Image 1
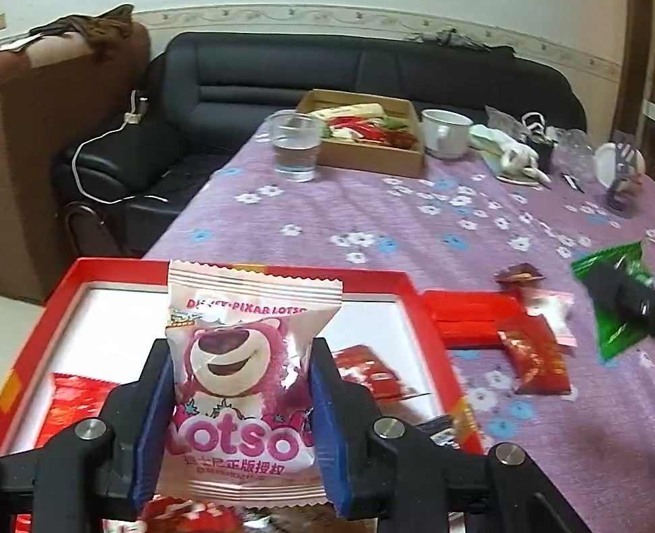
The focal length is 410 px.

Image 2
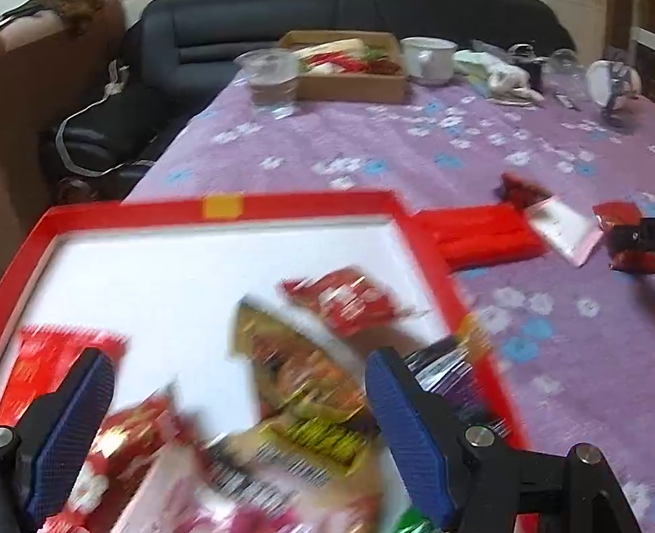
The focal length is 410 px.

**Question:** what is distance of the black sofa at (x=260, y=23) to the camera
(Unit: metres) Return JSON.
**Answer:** {"result_m": 1.353}

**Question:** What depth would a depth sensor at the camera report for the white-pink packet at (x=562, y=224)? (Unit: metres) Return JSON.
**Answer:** {"result_m": 0.304}

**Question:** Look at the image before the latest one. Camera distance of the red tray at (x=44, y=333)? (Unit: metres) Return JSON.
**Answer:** {"result_m": 0.221}

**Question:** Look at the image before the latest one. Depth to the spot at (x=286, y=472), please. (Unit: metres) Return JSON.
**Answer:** {"result_m": 0.100}

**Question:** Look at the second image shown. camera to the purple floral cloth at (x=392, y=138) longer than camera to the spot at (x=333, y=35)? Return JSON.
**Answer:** {"result": false}

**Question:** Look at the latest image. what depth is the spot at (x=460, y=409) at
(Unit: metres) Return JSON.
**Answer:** {"result_m": 0.169}

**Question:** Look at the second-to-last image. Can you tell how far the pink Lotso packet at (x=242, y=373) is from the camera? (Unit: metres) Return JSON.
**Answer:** {"result_m": 0.101}

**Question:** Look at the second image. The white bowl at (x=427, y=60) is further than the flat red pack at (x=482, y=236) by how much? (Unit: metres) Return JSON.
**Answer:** {"result_m": 0.264}

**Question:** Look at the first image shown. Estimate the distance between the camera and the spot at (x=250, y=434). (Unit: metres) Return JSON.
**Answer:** {"result_m": 0.097}

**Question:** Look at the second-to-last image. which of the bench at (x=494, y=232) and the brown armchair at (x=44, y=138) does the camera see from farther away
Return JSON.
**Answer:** {"result": "brown armchair"}

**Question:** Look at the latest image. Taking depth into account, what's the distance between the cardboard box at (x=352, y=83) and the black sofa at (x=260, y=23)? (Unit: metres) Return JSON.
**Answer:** {"result_m": 1.110}

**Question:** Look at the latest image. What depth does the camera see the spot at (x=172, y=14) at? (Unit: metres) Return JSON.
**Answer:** {"result_m": 1.345}

